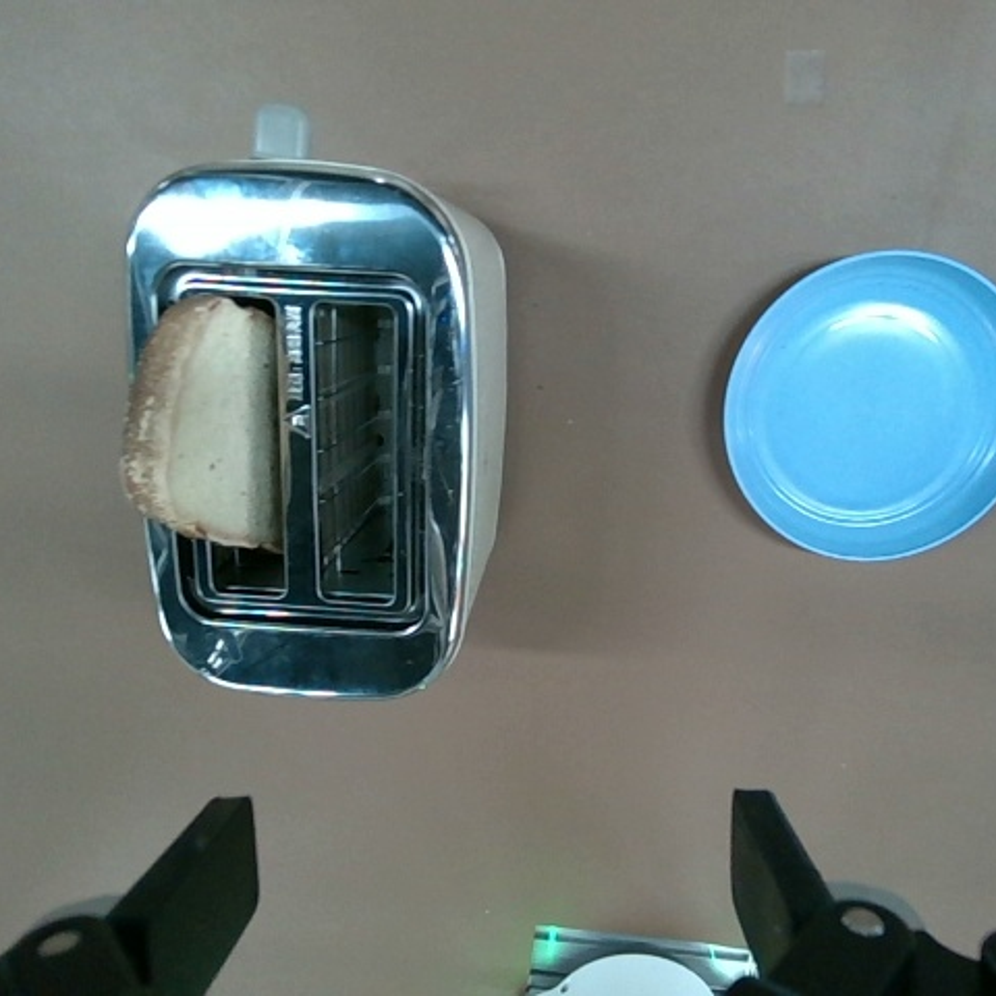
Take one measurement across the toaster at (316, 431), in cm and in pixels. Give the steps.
Actual size ≈ 24.6 cm
Endpoints: (316, 162), (316, 696)
Apparent size = 696 - 162 = 534 px
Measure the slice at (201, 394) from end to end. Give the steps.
Actual size ≈ 9.7 cm
Endpoints: (201, 297), (201, 536)
Apparent size = 536 - 297 = 239 px
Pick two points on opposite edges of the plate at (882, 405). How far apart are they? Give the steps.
Actual size ≈ 19.8 cm
Endpoints: (882, 252), (882, 559)
Apparent size = 559 - 252 = 307 px
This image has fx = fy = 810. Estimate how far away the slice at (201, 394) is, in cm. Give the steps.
Depth = focal length × actual size / apparent size = 810 × 9.7 / 239 = 32.9 cm
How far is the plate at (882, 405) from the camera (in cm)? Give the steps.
Depth = focal length × actual size / apparent size = 810 × 19.8 / 307 = 52.2 cm
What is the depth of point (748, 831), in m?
0.135
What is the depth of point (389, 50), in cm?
47.8
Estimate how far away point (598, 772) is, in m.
0.613
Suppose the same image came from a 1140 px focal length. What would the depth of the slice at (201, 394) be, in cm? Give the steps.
Depth = focal length × actual size / apparent size = 1140 × 9.7 / 239 = 46.3 cm
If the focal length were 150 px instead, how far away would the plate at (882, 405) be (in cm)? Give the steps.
Depth = focal length × actual size / apparent size = 150 × 19.8 / 307 = 9.7 cm
